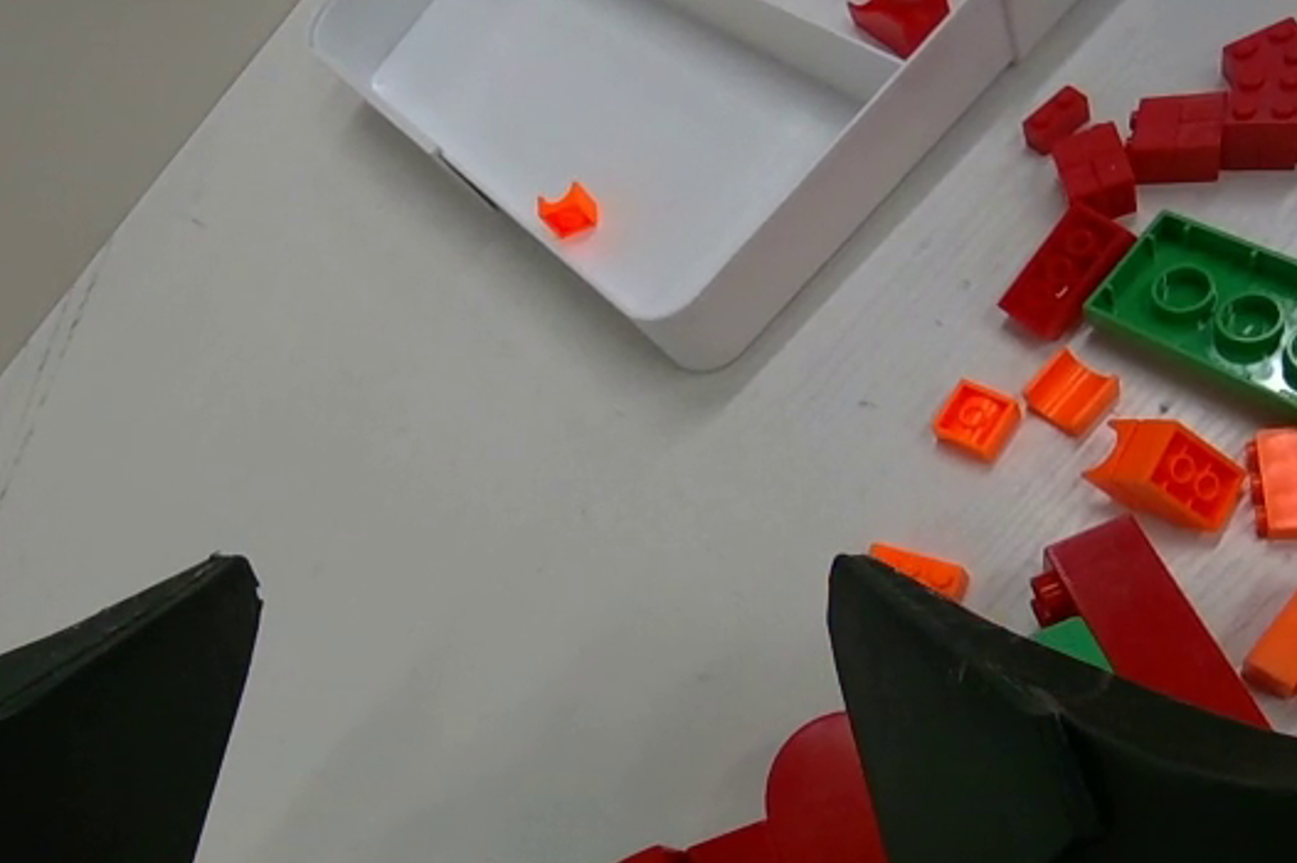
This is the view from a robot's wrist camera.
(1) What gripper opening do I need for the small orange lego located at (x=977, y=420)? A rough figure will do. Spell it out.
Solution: two centimetres
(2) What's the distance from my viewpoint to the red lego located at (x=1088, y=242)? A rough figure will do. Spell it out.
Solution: twenty-four centimetres
